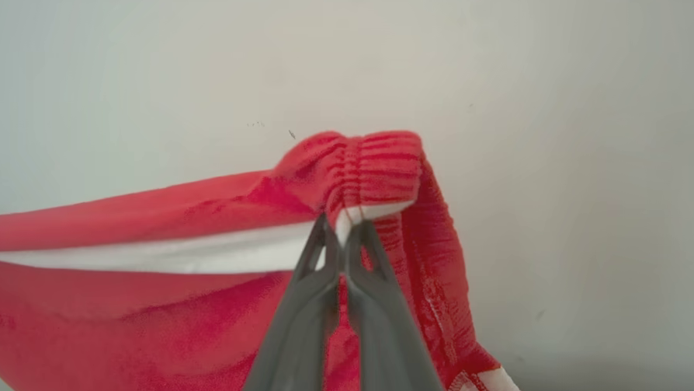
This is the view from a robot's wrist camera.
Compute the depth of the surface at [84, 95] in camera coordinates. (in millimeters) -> From the lens, the surface at [84, 95] is about 444 millimeters away.
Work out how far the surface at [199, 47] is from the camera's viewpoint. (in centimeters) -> The camera sees the surface at [199, 47] at a depth of 31.5 centimeters.
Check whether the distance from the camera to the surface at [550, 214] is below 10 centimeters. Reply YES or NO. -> NO.
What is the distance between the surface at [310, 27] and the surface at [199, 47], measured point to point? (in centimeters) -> The segment joining the surface at [310, 27] and the surface at [199, 47] has a length of 11.4 centimeters.
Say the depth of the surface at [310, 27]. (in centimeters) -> The distance between the lens and the surface at [310, 27] is 25.8 centimeters.
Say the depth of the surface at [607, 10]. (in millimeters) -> The surface at [607, 10] appears at a camera distance of 181 millimeters.
